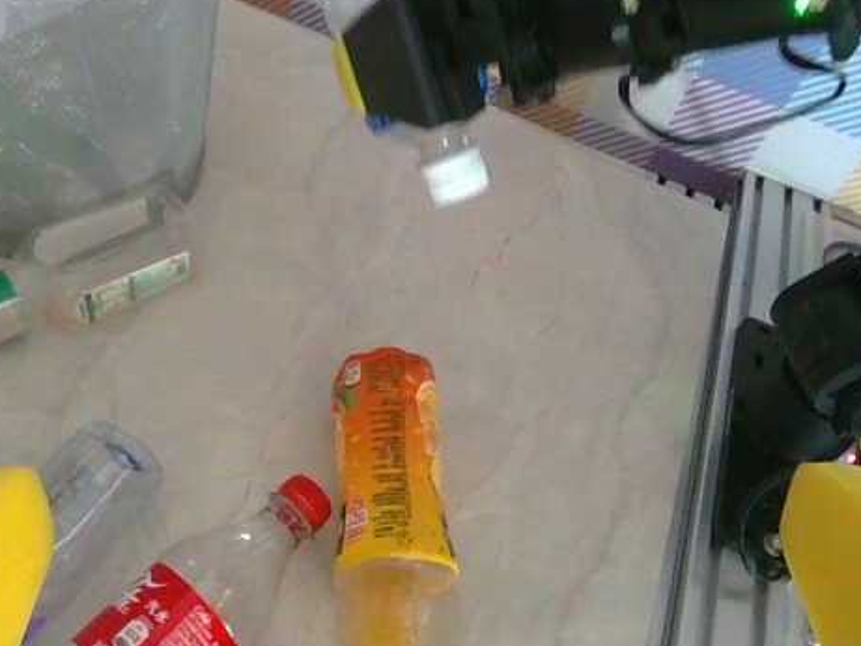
If this photo were flipped vertically, top to bottom, would the orange bottle at column 387, row 497 be on the right or left side of the red-labelled bottle at column 178, row 618?
Right.
If the photo is rotated 90 degrees clockwise, which ends up farther right: the red-labelled bottle at column 178, row 618 or the orange bottle at column 387, row 497?
The orange bottle.
Would the horizontal pixel coordinate of the centre be smaller than that of the red-labelled bottle at column 178, row 618?
No.
A puck slides from the bin at column 28, row 21 horizontally toward the left border of the image. Will it go over the image's central vertical line?
No.
If I poke the bin at column 28, row 21 on its left side, will it slide toward the centre of the photo?
Yes.
After applying np.flipud to the image, which would appear lower, the orange bottle at column 387, row 497 or the red-labelled bottle at column 178, row 618?
The orange bottle.
